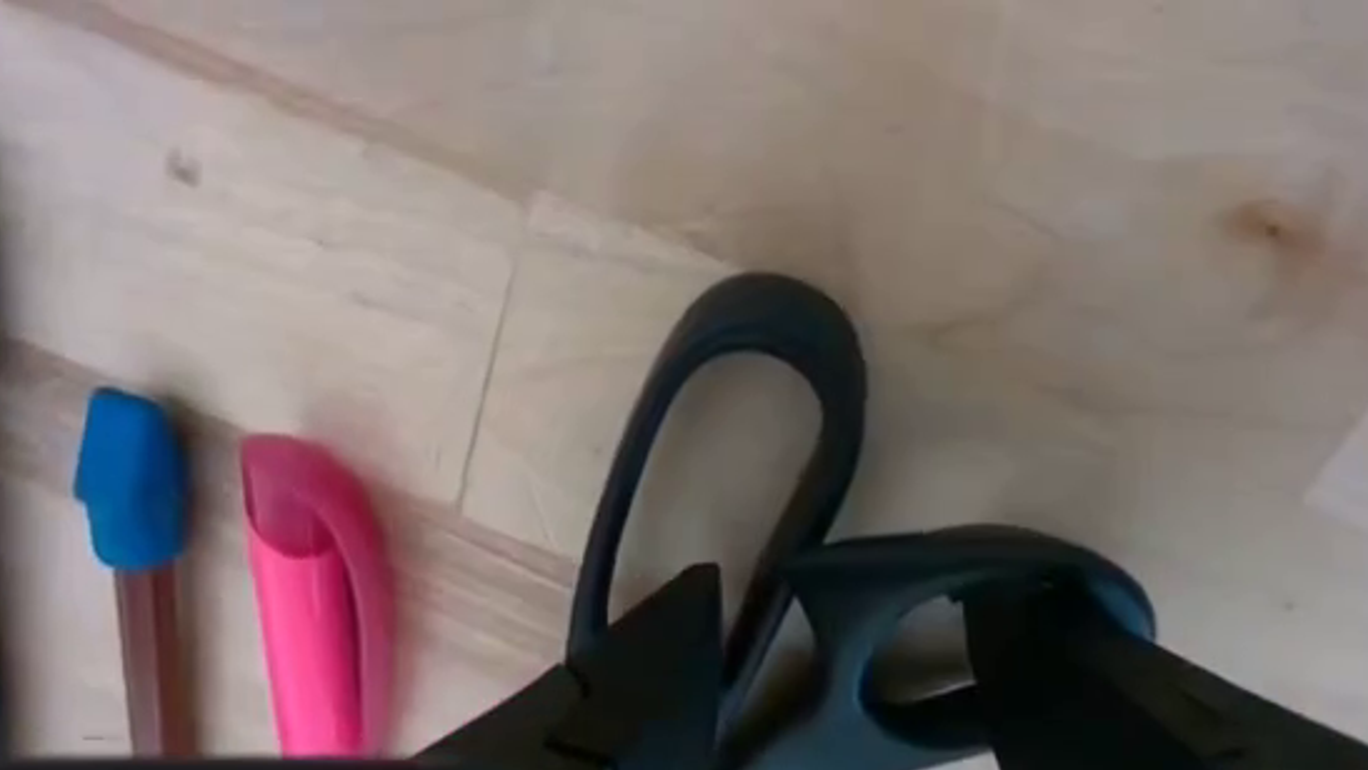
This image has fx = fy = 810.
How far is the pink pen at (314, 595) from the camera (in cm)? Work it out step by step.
Physical size ≈ 1.8 cm
Endpoints: (259, 603), (390, 585)
Size in pixels = √((390 − 259)² + (603 − 585)²) = 132 px
Depth = focal length × physical size / size in pixels = 810 × 1.8 / 132 = 11.0 cm
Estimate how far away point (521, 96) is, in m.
0.09
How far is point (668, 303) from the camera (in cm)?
9.5
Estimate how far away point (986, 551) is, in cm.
9.2
